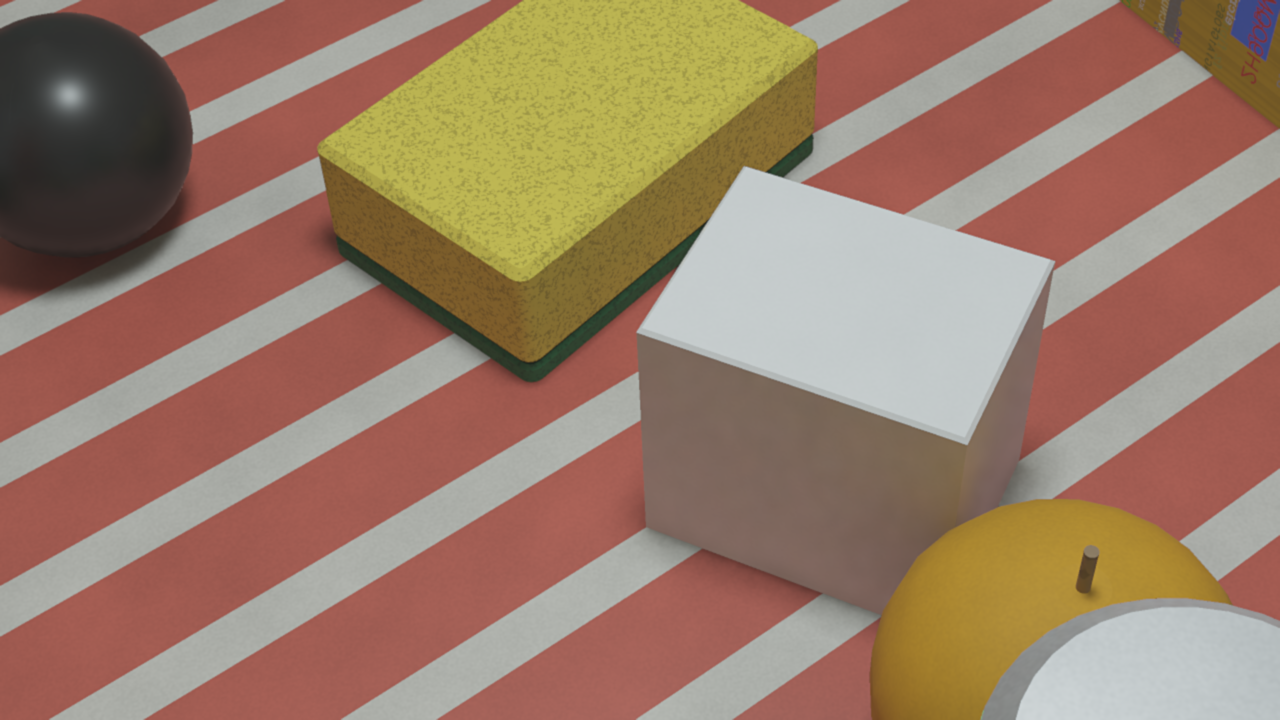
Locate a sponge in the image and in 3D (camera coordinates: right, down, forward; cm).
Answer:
(565, 163), at (-1.7, -4.4, 43.5)

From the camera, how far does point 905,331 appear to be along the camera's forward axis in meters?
0.363

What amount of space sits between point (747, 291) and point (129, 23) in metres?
0.237

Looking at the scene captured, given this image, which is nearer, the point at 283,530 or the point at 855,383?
the point at 855,383

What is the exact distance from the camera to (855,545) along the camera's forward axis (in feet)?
1.256

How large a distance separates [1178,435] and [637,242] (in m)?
0.126

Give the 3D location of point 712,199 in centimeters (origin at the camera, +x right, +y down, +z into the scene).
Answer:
(1.7, -3.7, 45.9)

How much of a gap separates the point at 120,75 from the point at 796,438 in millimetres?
180

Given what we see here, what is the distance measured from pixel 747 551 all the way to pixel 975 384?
0.230 feet

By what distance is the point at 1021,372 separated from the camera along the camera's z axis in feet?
1.249

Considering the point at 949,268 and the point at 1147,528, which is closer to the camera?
the point at 1147,528

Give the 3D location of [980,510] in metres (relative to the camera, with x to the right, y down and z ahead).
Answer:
(0.068, 0.030, 0.389)

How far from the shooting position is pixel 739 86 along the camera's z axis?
0.451 metres

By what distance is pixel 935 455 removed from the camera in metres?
0.352

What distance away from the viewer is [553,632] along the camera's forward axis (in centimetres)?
39.6

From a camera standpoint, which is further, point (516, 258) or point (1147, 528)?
point (516, 258)

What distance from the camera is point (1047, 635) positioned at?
0.239 metres

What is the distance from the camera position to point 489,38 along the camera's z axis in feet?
1.525
